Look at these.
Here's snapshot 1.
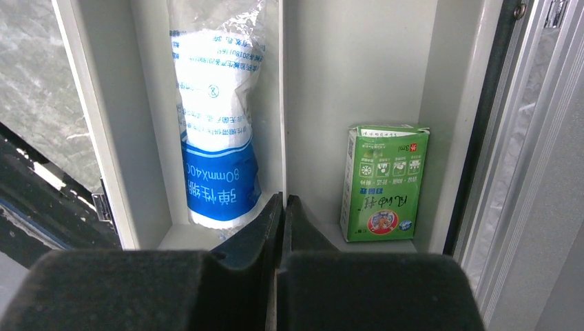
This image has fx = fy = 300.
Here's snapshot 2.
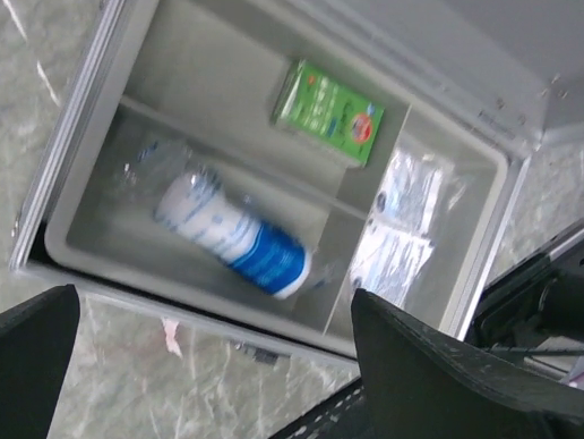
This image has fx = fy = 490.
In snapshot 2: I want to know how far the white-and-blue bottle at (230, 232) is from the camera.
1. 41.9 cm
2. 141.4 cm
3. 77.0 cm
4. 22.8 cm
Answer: 4
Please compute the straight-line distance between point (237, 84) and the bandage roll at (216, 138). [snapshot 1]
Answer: 2.2 cm
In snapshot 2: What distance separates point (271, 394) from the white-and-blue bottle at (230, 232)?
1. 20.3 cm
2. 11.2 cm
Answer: 1
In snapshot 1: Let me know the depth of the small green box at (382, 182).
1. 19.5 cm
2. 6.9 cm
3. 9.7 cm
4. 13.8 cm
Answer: 4
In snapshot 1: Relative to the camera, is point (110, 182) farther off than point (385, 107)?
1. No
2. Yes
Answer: 1
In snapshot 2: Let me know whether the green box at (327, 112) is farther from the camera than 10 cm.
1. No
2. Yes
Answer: 2
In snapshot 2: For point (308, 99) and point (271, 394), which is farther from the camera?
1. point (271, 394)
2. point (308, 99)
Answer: 1
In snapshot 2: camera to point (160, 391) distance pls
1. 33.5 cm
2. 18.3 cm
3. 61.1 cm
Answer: 1
